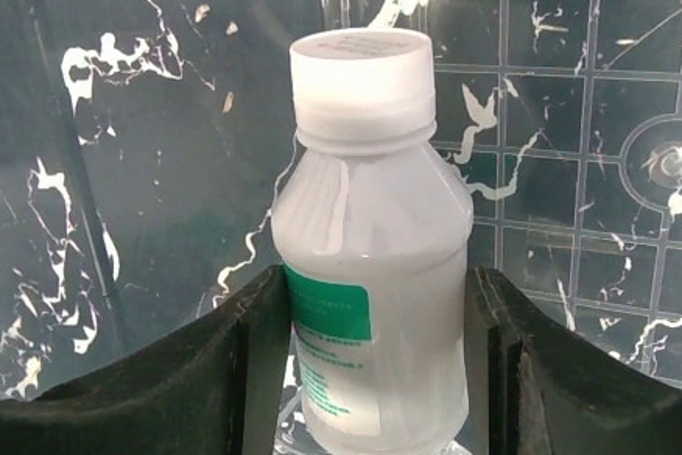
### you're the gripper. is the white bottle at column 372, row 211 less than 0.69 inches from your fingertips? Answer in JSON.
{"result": false}

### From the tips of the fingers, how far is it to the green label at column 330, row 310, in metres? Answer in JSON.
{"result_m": 0.024}

